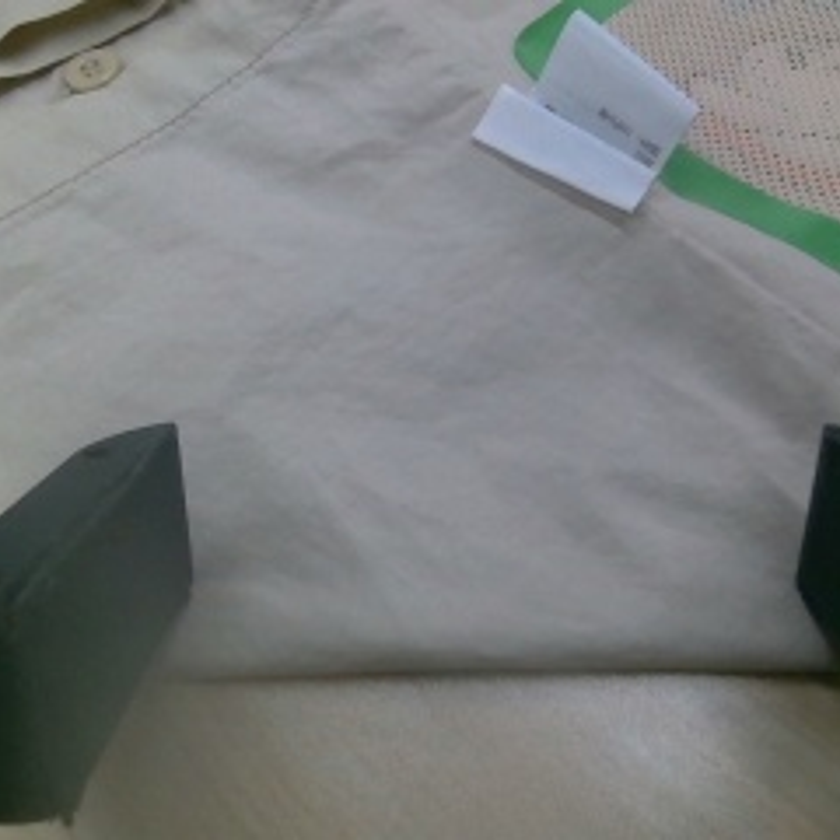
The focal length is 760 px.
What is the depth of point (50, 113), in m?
0.140
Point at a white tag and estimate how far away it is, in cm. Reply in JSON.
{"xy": [600, 127], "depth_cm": 12.3}
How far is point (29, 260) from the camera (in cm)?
12.3
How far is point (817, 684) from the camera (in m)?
0.091
